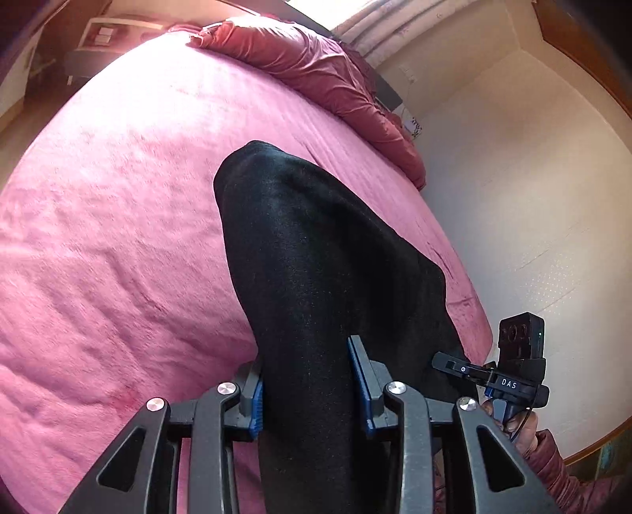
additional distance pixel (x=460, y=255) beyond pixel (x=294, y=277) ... 165.5 cm.
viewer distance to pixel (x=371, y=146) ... 110.0 cm.
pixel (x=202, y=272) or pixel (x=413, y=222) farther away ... Pixel (x=413, y=222).
